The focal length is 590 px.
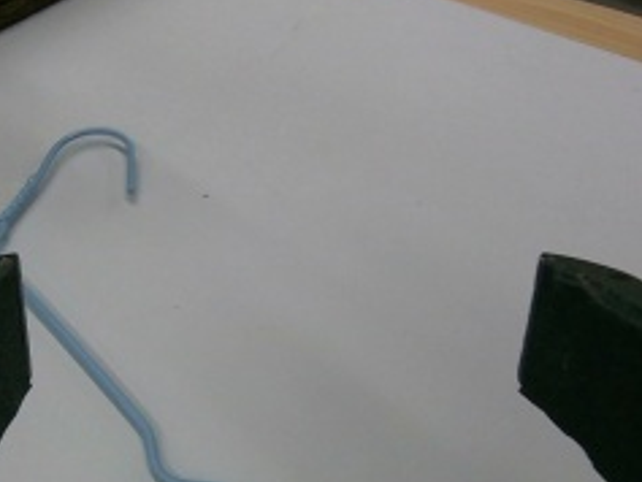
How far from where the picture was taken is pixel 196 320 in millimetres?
251

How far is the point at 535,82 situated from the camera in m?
0.378

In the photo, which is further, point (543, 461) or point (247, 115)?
point (247, 115)

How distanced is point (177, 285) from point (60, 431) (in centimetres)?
8.0

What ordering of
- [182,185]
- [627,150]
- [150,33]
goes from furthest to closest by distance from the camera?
1. [150,33]
2. [627,150]
3. [182,185]

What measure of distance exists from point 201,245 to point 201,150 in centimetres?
6.9

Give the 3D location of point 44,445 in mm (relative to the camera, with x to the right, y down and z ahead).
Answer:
(-104, 78, 209)

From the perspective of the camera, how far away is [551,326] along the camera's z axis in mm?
97

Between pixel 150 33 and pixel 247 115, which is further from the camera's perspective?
pixel 150 33

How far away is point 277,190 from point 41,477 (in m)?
0.173

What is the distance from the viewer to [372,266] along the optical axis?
277mm

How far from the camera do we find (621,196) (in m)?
0.316

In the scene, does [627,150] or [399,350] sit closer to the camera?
[399,350]

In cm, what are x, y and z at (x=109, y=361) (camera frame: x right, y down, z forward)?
(-8.8, 5.0, 23.4)

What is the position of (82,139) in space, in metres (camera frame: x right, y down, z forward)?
(-0.138, -0.059, 0.325)

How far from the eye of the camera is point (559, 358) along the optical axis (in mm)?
95

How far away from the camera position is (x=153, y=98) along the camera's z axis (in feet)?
1.154

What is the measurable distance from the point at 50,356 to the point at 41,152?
0.136 m

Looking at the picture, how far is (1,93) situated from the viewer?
1.145ft

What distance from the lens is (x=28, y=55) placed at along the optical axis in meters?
0.379

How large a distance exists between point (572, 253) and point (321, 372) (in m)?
0.133

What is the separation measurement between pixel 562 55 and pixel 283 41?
17.5 centimetres

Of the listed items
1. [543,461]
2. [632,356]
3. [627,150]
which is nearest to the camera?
[632,356]
